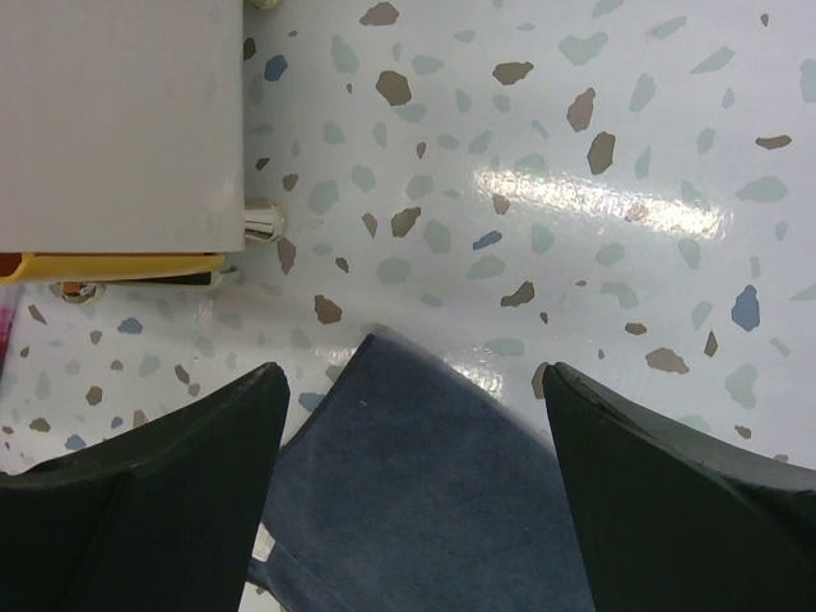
Q1. How far is the blue cloth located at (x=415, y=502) from where the picture was taken? Report lengths in centimetres. Return JSON.
A1. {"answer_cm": 28.4}

